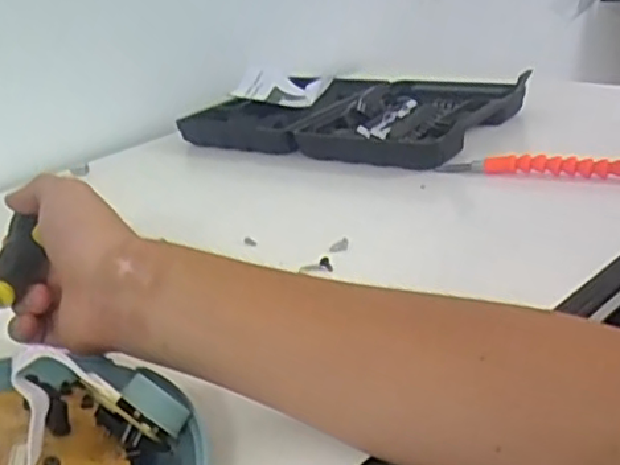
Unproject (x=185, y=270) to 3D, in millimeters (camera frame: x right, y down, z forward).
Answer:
(-61, 18, 372)

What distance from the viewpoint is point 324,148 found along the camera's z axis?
717mm

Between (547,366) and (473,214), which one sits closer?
(547,366)

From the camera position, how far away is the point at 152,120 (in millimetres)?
1054

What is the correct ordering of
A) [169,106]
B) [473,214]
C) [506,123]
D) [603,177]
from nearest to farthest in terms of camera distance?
[603,177]
[473,214]
[506,123]
[169,106]

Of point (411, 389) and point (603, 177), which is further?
point (603, 177)

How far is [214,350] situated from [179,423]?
0.036 metres

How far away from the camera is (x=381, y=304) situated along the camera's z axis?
353 mm

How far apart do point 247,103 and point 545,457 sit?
1.927ft

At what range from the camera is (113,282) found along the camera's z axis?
0.374m

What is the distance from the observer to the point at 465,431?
320 millimetres

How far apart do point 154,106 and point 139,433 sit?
76.2cm

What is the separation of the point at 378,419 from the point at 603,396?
0.312ft

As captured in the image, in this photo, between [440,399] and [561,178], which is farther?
[561,178]

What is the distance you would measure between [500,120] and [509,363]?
48.7 cm

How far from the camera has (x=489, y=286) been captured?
0.695m

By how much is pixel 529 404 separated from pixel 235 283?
0.145 m

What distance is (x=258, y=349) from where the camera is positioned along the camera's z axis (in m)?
0.347

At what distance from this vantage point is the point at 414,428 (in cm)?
32.8

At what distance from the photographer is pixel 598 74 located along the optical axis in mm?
1599

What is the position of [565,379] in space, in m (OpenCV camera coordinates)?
(0.107, 0.062, 0.313)

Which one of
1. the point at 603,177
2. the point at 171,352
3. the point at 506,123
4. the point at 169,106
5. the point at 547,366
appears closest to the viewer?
the point at 547,366

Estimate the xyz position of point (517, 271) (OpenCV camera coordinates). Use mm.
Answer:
(188, 35, 676)
